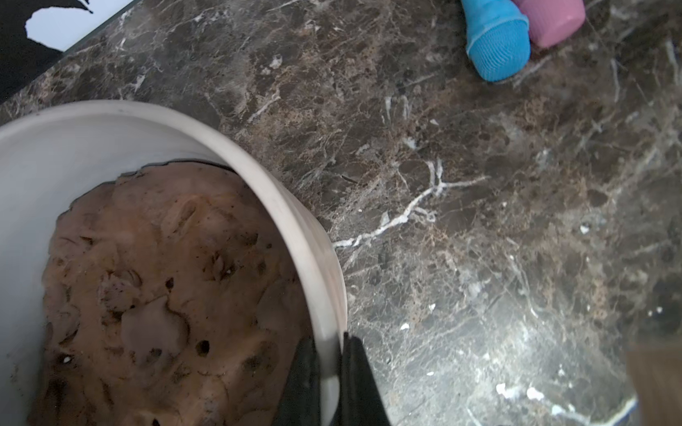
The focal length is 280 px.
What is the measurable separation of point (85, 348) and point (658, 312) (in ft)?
1.311

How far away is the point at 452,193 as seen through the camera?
265 mm

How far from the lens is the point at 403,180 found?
0.269 meters

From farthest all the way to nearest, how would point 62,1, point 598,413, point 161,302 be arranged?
point 62,1, point 598,413, point 161,302

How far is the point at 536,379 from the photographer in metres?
0.246

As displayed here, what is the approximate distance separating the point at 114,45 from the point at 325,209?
31.3cm

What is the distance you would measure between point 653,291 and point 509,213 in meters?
0.126

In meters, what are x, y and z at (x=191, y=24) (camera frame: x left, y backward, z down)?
(0.174, -0.300, -0.205)

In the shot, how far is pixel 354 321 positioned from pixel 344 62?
9.57 inches

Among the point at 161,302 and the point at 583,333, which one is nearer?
the point at 161,302

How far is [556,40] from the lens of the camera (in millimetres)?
256

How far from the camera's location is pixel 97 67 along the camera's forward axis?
0.301m

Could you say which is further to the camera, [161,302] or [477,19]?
[477,19]

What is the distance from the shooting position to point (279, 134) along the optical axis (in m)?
0.280

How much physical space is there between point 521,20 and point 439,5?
0.294 ft

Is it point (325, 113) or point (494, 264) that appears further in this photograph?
point (325, 113)

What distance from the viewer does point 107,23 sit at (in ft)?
1.025

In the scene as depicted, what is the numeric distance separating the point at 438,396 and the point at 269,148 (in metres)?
0.263

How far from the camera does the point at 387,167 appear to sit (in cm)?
27.1

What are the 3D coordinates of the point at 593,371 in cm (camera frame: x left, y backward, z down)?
(-20.7, -24.4, 12.1)

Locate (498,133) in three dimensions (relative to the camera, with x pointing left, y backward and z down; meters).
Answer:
(-0.151, -0.267, -0.073)

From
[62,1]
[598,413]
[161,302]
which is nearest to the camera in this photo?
[161,302]

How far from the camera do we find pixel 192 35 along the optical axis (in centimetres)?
29.8
